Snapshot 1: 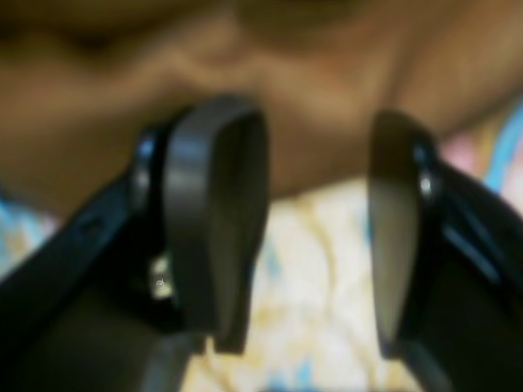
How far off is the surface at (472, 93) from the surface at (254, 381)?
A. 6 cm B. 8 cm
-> B.
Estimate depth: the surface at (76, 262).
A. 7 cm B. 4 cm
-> A.
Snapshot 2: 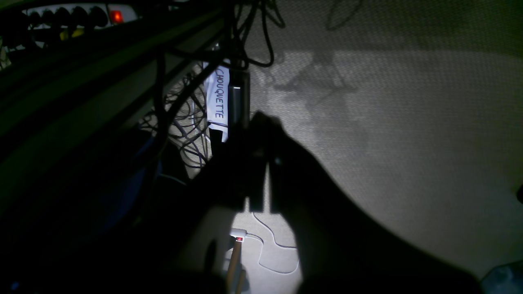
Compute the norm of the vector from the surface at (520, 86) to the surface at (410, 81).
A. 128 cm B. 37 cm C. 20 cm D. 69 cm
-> C.
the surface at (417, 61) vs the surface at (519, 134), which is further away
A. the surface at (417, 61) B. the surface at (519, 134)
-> B.
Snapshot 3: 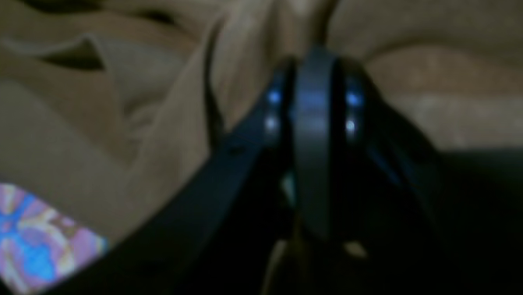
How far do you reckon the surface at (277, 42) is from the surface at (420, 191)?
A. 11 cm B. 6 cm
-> B.
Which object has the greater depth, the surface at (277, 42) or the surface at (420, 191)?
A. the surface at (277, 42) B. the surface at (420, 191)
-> A.
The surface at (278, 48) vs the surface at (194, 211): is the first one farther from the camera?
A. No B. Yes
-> B.
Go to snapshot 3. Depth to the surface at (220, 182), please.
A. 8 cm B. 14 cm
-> A.
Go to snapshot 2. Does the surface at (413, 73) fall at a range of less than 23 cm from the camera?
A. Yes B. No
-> B.
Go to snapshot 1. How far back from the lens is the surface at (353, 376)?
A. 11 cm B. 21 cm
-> A.
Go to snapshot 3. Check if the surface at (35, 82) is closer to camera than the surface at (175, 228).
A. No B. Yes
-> A.
